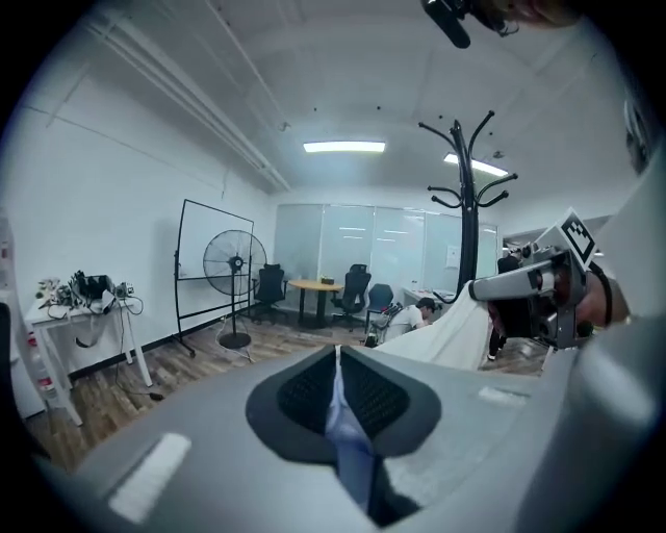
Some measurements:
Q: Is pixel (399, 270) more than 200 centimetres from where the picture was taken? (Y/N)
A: Y
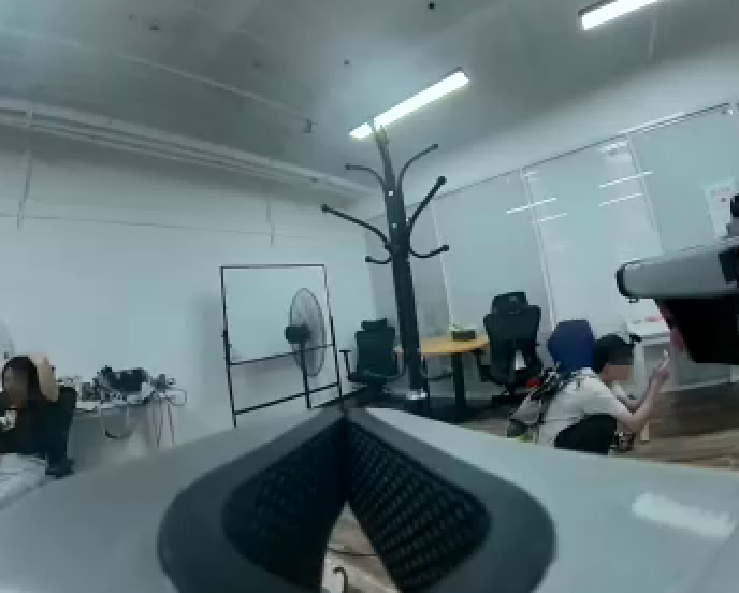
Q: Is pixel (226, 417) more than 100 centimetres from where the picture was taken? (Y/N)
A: Y
